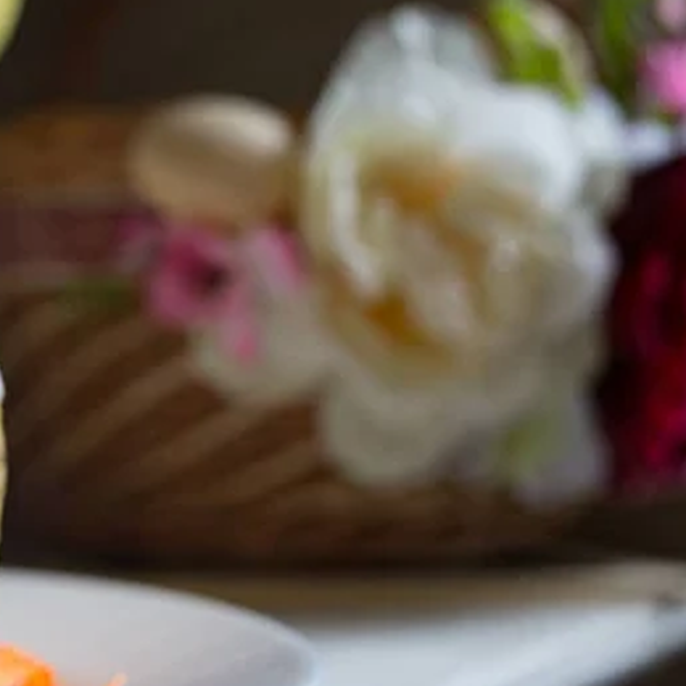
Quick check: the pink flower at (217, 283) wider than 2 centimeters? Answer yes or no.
yes

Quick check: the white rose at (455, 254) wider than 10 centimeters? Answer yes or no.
no

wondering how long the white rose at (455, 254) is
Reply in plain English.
11.1 centimeters, roughly.

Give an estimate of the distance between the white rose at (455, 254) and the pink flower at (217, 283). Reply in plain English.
Looks like 6.1 centimeters.

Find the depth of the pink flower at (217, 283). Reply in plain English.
It's roughly 66.7 centimeters from the lens.

